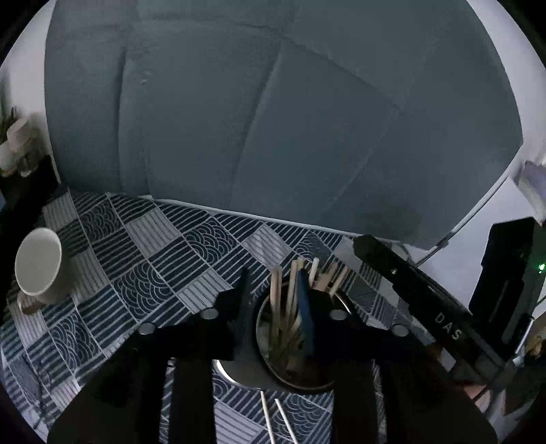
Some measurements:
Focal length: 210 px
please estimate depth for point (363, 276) 17.6 inches or so.
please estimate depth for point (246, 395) 8.5 inches or so.
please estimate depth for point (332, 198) 15.8 inches or so.
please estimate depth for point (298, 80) 8.7 inches or so.
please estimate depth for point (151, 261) 11.2 inches or so.
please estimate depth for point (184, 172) 12.6 inches or so.
